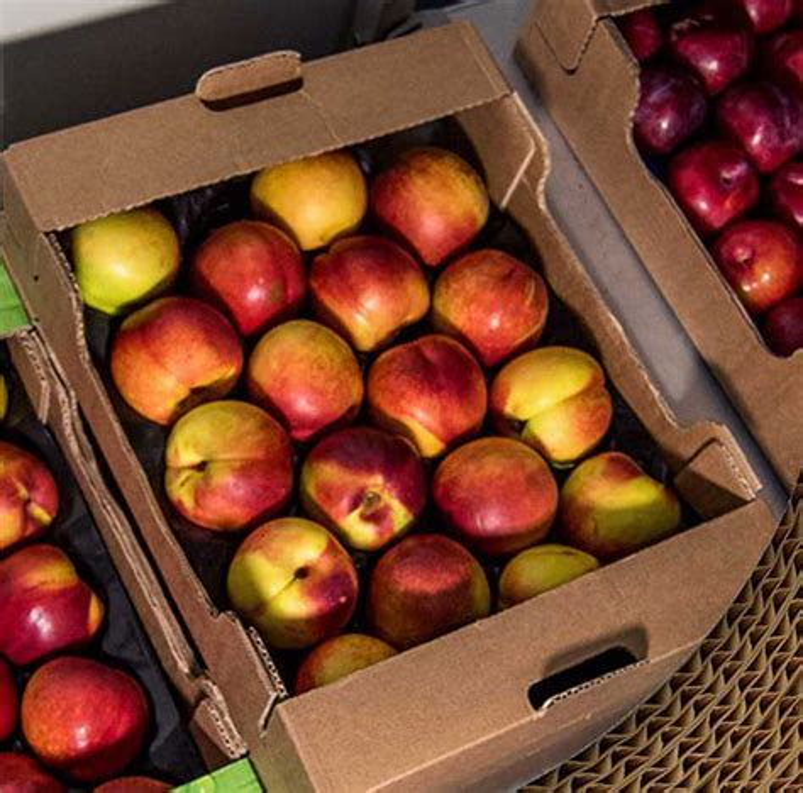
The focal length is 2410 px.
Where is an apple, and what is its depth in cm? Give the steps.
Position in the image: (293, 583)
Edges: (249, 534), (337, 632)
Span in pixels = √((337 - 249)² + (632 - 534)²) = 132 px
True span ≈ 7.1 cm
Distance = focal length × true span / span in pixels = 2410 × 7.1 / 132 = 129.6 cm
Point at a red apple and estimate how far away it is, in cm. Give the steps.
Position in the image: (175, 358)
Edges: (116, 383), (234, 332)
Span in pixels = √((234 - 116)² + (383 - 332)²) = 129 px
True span ≈ 7.2 cm
Distance = focal length × true span / span in pixels = 2410 × 7.2 / 129 = 134.5 cm
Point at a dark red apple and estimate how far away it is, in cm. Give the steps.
Position in the image: (714, 183)
Edges: (688, 148), (736, 217)
Span in pixels = √((736 - 688)² + (217 - 148)²) = 84 px
True span ≈ 5.3 cm
Distance = focal length × true span / span in pixels = 2410 × 5.3 / 84 = 152.1 cm
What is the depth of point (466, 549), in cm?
134.3
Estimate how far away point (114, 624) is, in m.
1.34
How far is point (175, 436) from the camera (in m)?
1.33
